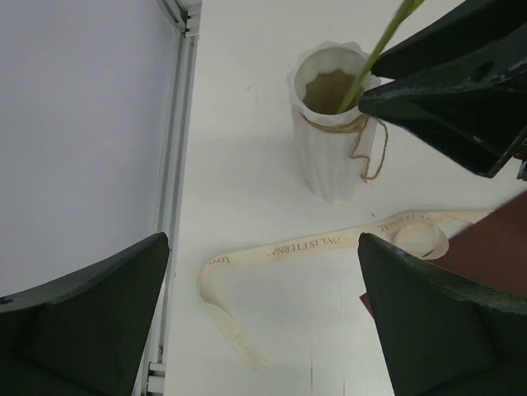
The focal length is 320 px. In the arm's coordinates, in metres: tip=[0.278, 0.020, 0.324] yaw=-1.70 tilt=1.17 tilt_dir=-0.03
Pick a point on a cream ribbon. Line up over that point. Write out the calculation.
Cream ribbon: pixel (390, 228)
Spot straight below the gripper: (315, 275)
Offset right in the image: about 0.103 m
Offset up in the image: about 0.060 m
Image right, in the arm's axes = (cos(yaw), sin(yaw)) = (cos(-1.70), sin(-1.70)) = (-0.129, -0.992)
Image up, in the arm's axes = (-sin(yaw), cos(yaw)) = (0.992, -0.129)
Move = offset right * image right + offset up * image up = 0.103 * (-0.129, -0.992) + 0.060 * (0.992, -0.129) = (0.046, -0.110) m
New position = tip + move = (0.278, 0.020) + (0.046, -0.110) = (0.324, -0.090) m
Length of the move = sqrt(0.046^2 + (-0.110)^2) = 0.119 m
Lined up before the move (within 0.02 m)? 0.119 >= 0.02, so no
